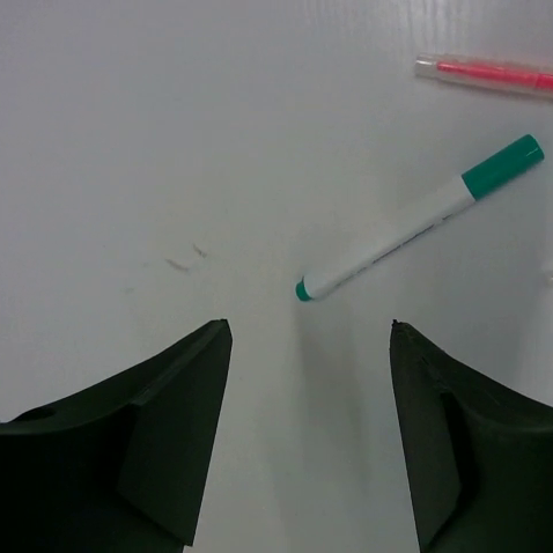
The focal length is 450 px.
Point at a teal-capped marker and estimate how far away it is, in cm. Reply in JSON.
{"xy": [415, 221], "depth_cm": 19.9}
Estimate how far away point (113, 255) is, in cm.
24.6
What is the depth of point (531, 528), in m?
0.057
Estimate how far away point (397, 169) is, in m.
0.193
